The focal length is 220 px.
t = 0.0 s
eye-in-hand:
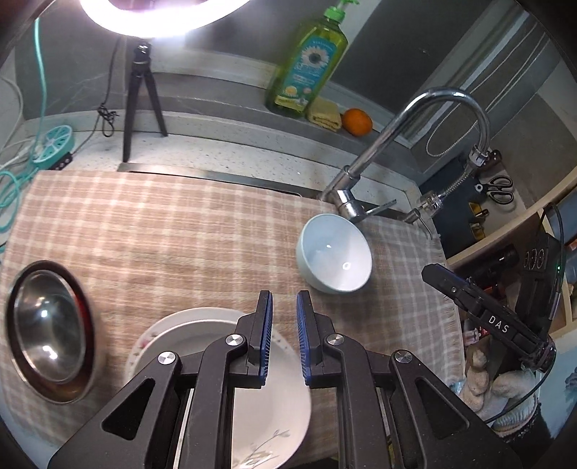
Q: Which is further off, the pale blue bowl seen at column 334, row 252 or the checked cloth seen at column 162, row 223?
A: The pale blue bowl
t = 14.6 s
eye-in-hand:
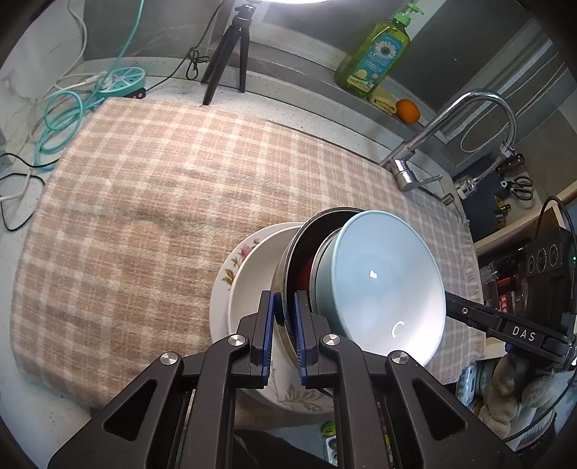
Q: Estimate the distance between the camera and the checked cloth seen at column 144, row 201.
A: Roughly 21.1 cm
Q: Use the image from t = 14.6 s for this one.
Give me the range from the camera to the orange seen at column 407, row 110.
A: Roughly 43.8 cm
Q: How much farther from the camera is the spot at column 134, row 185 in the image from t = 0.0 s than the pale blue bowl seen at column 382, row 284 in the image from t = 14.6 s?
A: 13.4 cm
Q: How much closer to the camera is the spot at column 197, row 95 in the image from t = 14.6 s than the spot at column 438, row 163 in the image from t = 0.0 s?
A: 17.1 cm
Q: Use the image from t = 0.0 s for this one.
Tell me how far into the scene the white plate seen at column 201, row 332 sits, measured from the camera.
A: Roughly 19.0 cm
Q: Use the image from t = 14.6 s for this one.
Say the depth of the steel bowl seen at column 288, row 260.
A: Roughly 12.2 cm
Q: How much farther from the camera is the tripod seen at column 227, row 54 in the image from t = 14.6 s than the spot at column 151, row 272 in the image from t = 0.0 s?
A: 4.2 cm
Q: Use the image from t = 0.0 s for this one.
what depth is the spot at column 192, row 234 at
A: Roughly 27.2 cm
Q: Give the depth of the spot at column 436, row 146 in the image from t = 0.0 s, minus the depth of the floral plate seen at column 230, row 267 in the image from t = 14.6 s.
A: 30.6 cm
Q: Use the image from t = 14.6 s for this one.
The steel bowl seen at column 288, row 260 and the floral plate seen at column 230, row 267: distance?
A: Roughly 9.5 cm
